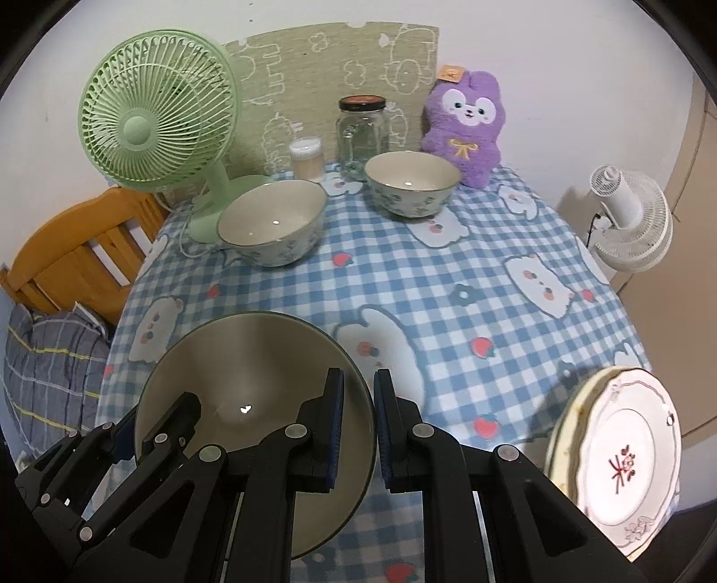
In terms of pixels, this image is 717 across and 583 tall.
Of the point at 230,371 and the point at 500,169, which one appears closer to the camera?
the point at 230,371

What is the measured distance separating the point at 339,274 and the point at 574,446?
0.28 m

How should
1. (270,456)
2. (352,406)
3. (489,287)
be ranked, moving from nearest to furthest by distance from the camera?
(270,456) < (352,406) < (489,287)

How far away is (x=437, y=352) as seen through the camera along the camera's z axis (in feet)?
0.79

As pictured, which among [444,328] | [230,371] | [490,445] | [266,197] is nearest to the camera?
[230,371]

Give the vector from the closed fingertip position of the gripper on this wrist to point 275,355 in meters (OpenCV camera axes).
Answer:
(-0.042, -0.012, 0.006)

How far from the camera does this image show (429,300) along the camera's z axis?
0.28 meters

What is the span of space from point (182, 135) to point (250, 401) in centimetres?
26.4

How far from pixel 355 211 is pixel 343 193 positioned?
0.06m

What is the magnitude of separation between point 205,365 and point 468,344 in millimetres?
219

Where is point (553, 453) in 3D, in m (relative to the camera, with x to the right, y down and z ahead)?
(0.144, 0.106, 0.143)

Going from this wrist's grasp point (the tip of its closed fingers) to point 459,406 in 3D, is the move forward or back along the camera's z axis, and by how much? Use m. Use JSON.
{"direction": "forward", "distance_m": 0.082}

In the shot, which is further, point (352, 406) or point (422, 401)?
point (422, 401)

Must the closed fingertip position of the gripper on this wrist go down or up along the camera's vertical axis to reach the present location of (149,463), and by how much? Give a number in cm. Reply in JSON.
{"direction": "down", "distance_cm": 2.0}

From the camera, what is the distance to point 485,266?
0.986 ft

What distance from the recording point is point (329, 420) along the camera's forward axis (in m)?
0.08

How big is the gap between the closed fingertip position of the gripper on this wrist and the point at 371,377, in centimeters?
10.6

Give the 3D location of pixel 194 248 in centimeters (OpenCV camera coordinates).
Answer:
(-24.1, -8.9, 35.4)

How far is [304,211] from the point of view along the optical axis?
312 millimetres

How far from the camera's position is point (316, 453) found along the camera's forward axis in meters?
0.07

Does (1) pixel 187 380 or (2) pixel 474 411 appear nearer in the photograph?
(1) pixel 187 380

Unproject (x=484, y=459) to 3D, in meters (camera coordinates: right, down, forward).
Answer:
(0.037, 0.044, 0.065)

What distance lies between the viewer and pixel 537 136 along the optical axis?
43.2cm

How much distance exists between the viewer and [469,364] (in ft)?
0.76

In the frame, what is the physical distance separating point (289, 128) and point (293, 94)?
0.07 m

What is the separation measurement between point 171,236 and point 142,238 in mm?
213

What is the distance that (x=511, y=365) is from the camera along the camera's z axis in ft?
0.74
